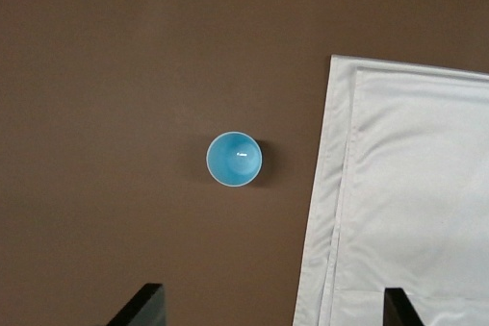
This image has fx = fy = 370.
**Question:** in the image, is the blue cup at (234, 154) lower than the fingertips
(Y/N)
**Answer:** N

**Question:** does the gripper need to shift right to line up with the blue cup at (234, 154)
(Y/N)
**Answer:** N

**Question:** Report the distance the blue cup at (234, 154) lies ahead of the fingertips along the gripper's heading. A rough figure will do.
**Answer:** 17 in

